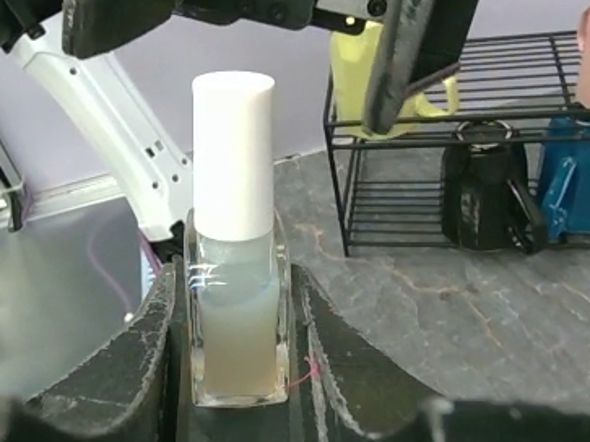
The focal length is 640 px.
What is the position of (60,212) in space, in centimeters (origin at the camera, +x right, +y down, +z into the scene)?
(-31.1, -1.2, 82.5)

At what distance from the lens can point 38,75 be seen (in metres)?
0.478

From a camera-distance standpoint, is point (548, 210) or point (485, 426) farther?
point (548, 210)

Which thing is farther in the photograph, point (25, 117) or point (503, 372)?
point (25, 117)

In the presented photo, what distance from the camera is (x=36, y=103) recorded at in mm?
771

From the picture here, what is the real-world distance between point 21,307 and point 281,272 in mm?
656

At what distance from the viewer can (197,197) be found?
0.125 metres

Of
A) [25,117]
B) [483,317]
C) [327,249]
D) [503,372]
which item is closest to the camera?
[503,372]

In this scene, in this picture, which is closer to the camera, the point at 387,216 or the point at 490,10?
the point at 387,216

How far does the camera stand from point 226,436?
544 millimetres

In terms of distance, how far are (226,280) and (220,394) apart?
0.078 feet

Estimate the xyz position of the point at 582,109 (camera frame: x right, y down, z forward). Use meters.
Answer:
(0.241, -0.094, 0.545)

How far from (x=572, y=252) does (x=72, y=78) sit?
1.604ft

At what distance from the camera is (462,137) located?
0.583m

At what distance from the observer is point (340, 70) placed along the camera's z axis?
559mm

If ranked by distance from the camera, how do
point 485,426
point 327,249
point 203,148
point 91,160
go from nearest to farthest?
1. point 485,426
2. point 203,148
3. point 327,249
4. point 91,160

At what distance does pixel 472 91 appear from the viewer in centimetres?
86.0

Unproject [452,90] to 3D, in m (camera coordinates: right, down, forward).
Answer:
(0.131, -0.110, 0.535)

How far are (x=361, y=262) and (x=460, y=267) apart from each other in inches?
3.89

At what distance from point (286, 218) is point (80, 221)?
273mm

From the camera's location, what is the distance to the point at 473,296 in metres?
0.614

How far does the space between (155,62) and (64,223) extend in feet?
0.781

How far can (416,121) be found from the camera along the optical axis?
563 mm
